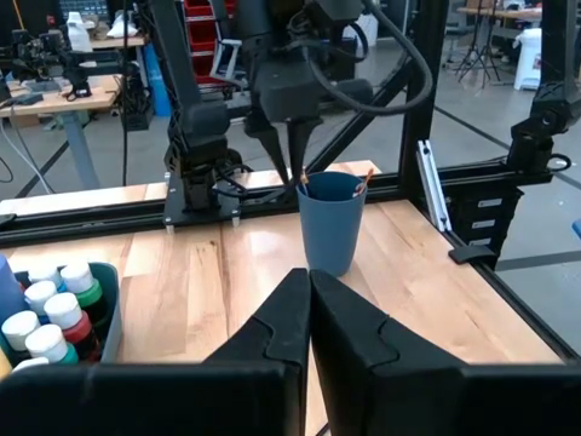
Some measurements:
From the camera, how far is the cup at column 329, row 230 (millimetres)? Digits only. 476
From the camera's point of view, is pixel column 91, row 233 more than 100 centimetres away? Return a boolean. False
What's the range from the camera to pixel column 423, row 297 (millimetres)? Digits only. 487
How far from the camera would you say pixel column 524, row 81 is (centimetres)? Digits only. 429.7
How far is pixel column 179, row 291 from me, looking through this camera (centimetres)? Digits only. 50.7
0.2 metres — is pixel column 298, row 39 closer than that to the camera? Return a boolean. False
